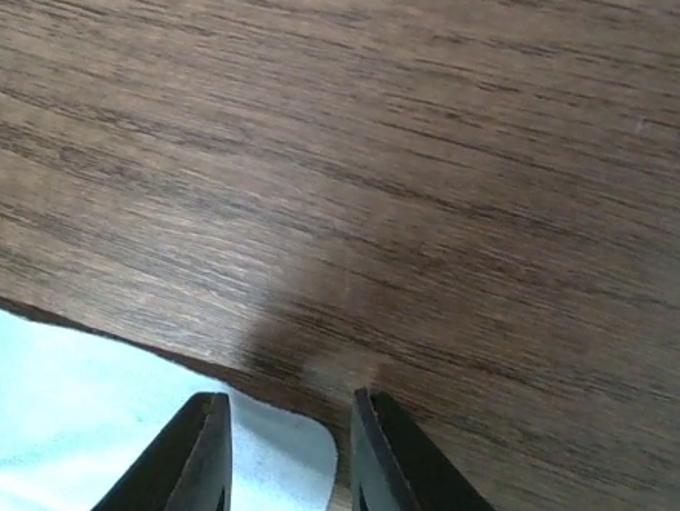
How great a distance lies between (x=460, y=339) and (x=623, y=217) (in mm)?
29

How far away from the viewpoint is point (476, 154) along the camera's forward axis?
8.8 centimetres

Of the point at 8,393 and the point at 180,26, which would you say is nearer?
the point at 180,26

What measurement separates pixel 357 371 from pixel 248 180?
0.035m

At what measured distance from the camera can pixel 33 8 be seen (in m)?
0.093

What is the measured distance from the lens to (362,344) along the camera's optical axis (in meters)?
0.097

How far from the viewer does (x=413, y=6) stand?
8.4 cm

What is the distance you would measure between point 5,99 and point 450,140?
0.075 metres

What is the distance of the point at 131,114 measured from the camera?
9.5 cm

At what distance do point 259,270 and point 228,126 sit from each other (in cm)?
2.4

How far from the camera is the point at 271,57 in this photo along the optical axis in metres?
0.089

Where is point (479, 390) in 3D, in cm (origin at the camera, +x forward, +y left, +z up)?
(9.6, -2.1, -2.0)

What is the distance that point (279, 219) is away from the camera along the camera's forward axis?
0.311ft

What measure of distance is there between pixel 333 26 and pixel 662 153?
0.159 feet

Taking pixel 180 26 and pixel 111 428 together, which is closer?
pixel 180 26

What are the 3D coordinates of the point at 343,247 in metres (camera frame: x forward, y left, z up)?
(0.094, 0.000, 0.001)

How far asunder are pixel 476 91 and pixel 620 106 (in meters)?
0.019

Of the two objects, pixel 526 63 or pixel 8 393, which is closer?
pixel 526 63

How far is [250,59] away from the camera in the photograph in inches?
3.52

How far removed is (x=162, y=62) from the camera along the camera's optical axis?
92mm

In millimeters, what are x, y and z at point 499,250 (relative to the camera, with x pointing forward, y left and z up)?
(91, -23, 1)
